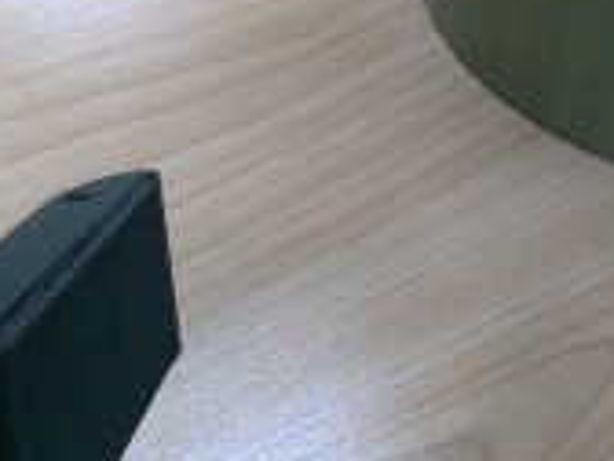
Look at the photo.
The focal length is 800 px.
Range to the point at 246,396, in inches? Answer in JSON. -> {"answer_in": 6.3}
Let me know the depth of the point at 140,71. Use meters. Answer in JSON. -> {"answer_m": 0.217}
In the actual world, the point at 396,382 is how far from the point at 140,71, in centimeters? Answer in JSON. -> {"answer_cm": 11.0}
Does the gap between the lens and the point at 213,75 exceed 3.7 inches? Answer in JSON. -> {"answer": true}
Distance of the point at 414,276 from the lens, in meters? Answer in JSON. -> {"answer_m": 0.177}
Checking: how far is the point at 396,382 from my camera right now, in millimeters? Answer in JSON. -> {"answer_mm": 161}
